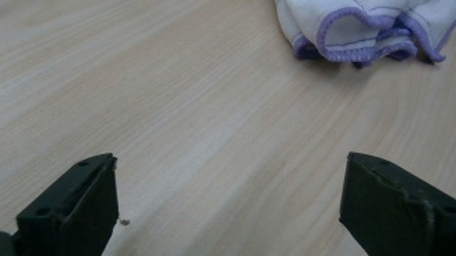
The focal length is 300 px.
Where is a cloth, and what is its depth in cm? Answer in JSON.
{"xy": [367, 17], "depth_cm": 15.7}
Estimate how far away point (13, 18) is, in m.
0.172
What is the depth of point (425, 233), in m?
0.063
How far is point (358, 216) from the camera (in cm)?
8.5
